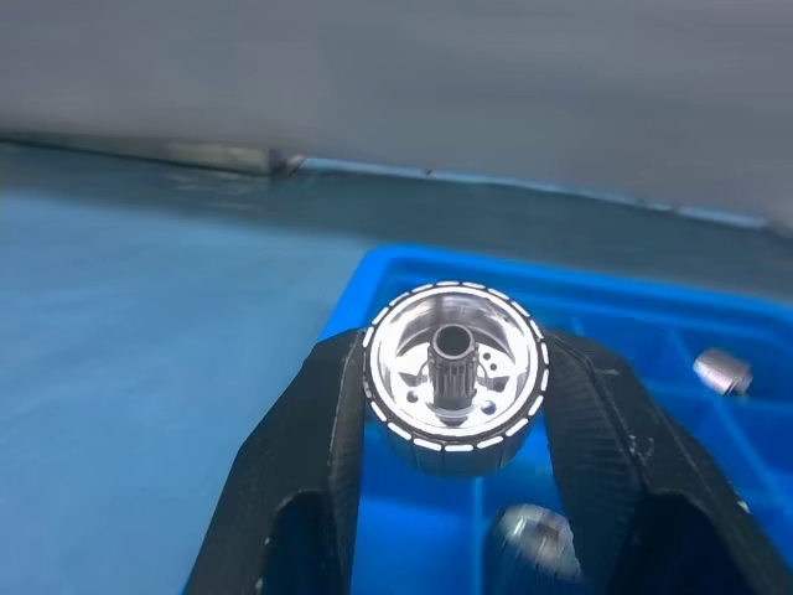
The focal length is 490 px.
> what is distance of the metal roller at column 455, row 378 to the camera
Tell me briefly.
9 centimetres.
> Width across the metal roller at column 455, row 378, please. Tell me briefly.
The metal roller at column 455, row 378: about 3 centimetres.
